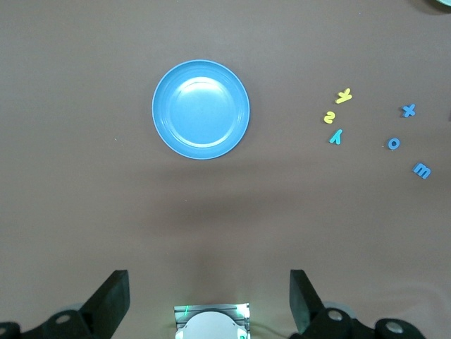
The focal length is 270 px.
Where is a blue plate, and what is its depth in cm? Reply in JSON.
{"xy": [201, 111], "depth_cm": 57.1}
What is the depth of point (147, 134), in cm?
58.7
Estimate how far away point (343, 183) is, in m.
0.625
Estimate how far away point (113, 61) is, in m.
0.548
